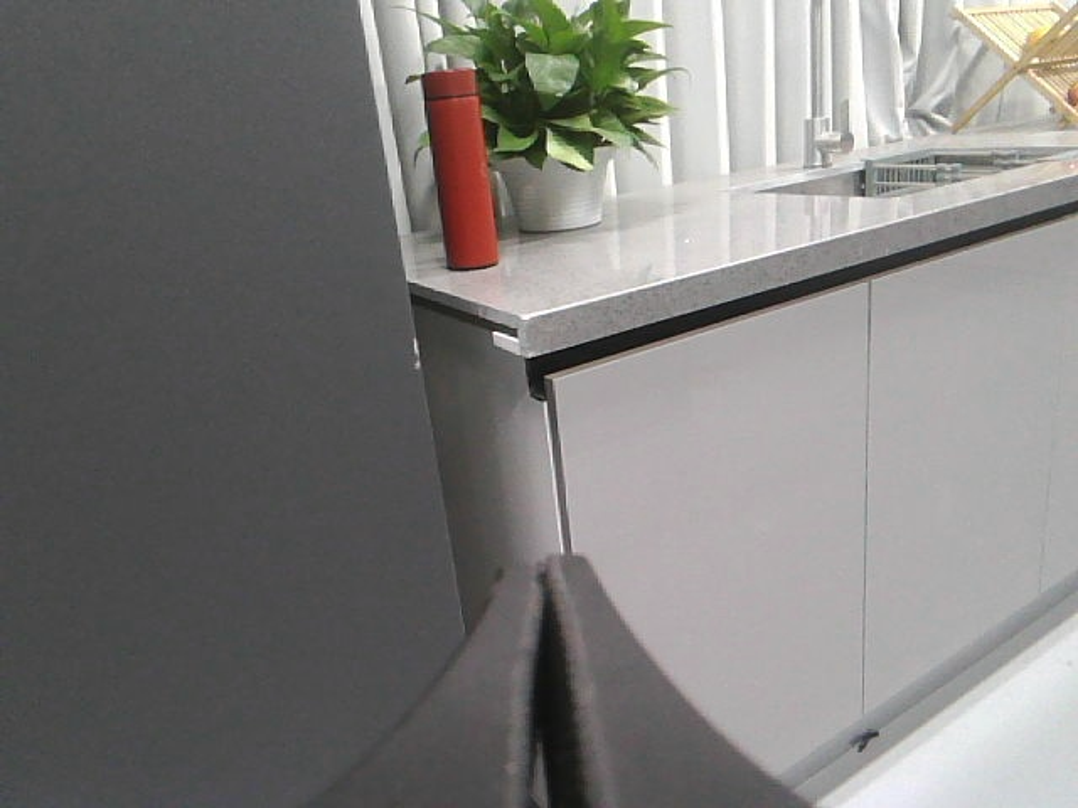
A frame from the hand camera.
Q1. So how long's the red bottle (inches)?
A1. 9 inches

Q2. For a 1.4 inches opening, is the red bottle narrow enough? Return a boolean.
A2. false

Q3. Need the closer of the potted plant and the door to the camera.
A3. the door

